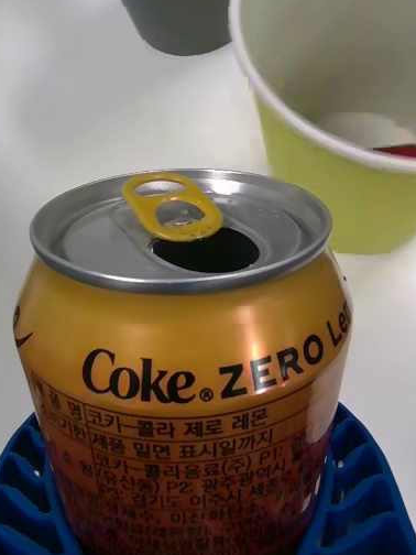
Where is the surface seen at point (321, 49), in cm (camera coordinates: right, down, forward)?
(9.8, -19.6, 36.4)

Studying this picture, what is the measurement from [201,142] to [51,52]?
26.4 centimetres

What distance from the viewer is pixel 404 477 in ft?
1.26

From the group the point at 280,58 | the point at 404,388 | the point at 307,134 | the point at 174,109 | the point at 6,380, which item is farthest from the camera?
the point at 174,109

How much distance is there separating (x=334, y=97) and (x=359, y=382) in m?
0.28

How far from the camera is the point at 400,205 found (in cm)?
25.9

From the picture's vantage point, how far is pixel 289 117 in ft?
0.70

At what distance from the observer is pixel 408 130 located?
0.44 metres

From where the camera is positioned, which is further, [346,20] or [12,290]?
[12,290]

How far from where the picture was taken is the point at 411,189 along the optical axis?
8.97 inches

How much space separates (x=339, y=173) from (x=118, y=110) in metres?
0.38

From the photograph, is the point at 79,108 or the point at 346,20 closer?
the point at 346,20

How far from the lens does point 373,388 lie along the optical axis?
1.331ft

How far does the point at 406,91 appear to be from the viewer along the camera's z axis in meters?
0.41

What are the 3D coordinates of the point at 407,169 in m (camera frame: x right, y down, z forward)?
(0.092, -0.050, 0.199)

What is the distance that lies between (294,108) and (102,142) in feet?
0.77

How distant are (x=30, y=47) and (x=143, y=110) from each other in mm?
206

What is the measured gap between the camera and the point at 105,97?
1.759ft

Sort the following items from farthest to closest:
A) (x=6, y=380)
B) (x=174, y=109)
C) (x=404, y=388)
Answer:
(x=174, y=109), (x=6, y=380), (x=404, y=388)

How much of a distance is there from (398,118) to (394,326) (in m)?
0.21

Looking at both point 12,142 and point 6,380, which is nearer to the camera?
point 6,380

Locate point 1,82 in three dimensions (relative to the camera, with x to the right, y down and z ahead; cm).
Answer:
(-27.9, -26.5, 55.9)

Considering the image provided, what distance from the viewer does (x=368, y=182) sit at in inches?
9.07
